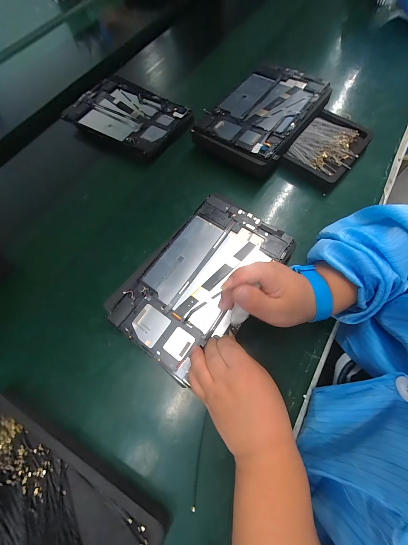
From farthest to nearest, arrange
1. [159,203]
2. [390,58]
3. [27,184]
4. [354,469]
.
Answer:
1. [390,58]
2. [27,184]
3. [159,203]
4. [354,469]

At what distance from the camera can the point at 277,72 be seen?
0.411 metres

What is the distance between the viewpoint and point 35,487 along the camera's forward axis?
22.3 cm

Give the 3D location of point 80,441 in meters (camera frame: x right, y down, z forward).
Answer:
(-0.139, 0.189, 0.238)

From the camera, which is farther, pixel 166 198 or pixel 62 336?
pixel 166 198

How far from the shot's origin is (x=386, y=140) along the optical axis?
40.6cm

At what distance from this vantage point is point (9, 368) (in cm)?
27.3

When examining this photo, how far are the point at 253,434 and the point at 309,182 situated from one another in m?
0.372

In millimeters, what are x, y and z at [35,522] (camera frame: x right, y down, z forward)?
(-168, 249, 212)

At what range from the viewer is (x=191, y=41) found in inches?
30.78

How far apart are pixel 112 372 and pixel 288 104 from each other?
52.2 cm

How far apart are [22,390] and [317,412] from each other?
0.348m

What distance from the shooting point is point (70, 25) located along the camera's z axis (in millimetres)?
750

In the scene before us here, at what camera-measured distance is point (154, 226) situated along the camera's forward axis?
0.351 meters

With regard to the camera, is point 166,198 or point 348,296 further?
point 166,198

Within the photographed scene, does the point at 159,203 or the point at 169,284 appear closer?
the point at 169,284

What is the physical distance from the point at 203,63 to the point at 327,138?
0.440 metres

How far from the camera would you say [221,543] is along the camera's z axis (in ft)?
0.694

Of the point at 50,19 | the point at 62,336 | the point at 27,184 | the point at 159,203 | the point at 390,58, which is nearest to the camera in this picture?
the point at 62,336

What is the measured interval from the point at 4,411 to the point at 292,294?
0.353 m

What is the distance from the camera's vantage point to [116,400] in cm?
25.9

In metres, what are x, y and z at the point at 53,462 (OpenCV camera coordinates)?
(-0.166, 0.209, 0.233)
